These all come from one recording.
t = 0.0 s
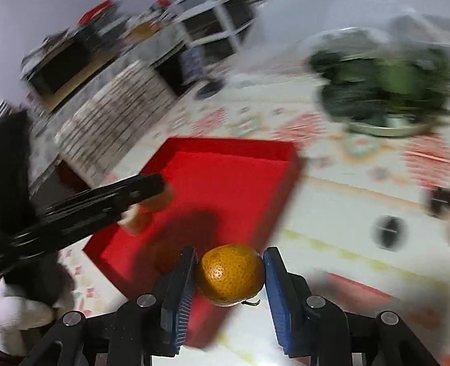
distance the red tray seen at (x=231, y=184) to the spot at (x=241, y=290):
8.7 inches
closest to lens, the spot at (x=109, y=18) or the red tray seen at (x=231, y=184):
The red tray seen at (x=231, y=184)
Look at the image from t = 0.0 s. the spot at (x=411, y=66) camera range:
8.7 inches
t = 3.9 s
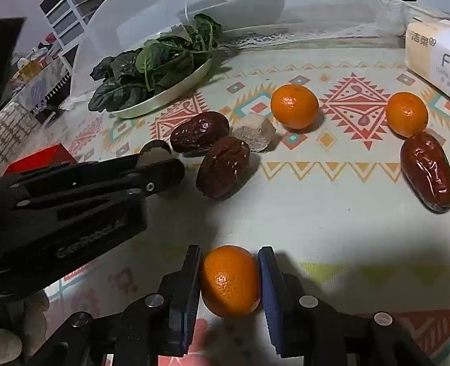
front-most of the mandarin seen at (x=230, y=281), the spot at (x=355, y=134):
The mandarin seen at (x=230, y=281)
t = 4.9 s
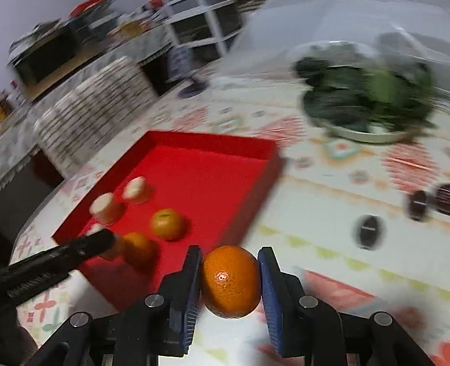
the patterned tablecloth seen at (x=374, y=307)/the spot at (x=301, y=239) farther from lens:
The spot at (x=301, y=239)
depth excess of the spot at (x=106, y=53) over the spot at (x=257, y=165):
36.1 inches
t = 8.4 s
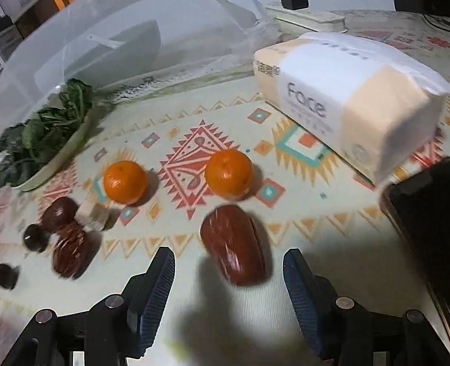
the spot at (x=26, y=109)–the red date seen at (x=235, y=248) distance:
23.3 inches
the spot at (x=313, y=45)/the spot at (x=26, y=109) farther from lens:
The spot at (x=26, y=109)
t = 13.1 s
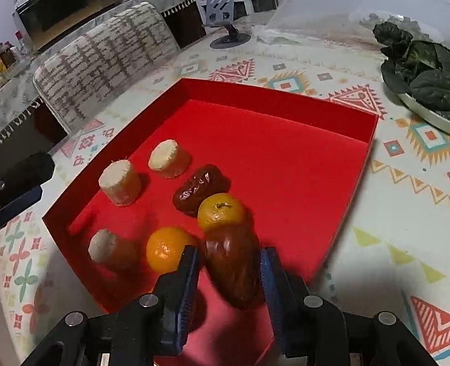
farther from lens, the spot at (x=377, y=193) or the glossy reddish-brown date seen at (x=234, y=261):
The spot at (x=377, y=193)
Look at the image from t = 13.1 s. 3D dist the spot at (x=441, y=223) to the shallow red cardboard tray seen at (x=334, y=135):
5.0 inches
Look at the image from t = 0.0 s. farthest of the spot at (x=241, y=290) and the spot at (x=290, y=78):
The spot at (x=290, y=78)
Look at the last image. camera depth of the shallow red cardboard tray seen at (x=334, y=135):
8.5 inches
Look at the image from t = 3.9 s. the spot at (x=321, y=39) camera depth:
10.5 inches
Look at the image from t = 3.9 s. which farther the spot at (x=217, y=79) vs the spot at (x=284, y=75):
The spot at (x=217, y=79)
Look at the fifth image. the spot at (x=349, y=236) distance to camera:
6.3 inches
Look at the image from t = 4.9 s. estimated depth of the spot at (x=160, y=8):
56.8 inches
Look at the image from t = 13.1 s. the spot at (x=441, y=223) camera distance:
5.5 inches
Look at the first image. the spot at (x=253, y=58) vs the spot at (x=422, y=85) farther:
The spot at (x=253, y=58)
